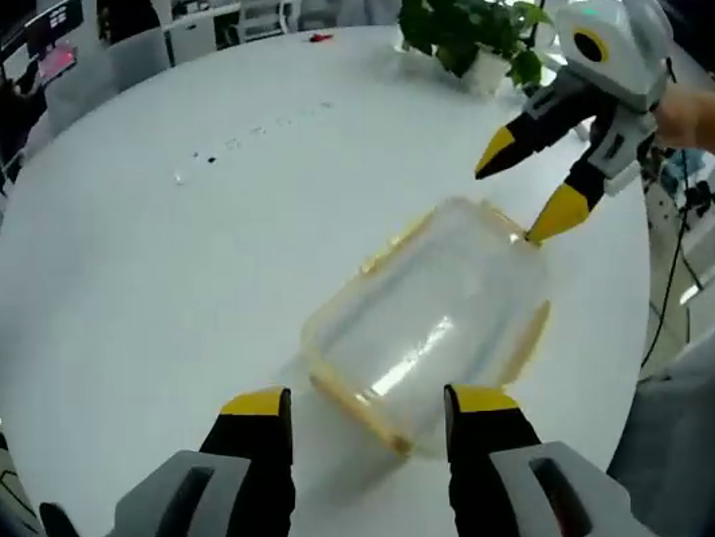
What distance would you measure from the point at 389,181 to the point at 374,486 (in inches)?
11.87

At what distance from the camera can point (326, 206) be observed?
0.288 metres

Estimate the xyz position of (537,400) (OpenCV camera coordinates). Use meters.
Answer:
(0.158, 0.120, 0.197)

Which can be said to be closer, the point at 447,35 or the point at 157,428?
the point at 157,428

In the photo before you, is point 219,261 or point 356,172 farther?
point 356,172

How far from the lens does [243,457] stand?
0.058m

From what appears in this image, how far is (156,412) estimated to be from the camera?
16.3 cm

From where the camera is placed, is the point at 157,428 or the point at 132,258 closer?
the point at 157,428

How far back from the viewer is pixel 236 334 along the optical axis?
0.685 feet

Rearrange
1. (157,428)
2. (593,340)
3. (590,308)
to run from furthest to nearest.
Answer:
(590,308) > (593,340) > (157,428)

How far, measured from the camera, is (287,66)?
511 millimetres

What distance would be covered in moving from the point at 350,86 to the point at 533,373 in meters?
0.535

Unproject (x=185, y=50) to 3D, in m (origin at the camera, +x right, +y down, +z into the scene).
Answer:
(-1.547, -1.879, 1.594)

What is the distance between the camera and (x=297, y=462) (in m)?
0.164

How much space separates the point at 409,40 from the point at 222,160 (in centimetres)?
52.7

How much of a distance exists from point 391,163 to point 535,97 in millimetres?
200

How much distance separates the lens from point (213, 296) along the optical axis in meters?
0.224

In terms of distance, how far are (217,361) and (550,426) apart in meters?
0.289

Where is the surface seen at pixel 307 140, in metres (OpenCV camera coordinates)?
(-0.067, -0.169, 0.348)

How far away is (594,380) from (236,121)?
58.0cm

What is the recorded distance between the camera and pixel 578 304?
25.4 cm

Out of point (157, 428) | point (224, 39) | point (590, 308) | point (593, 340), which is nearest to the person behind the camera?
point (157, 428)

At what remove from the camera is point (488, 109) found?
48.5 cm
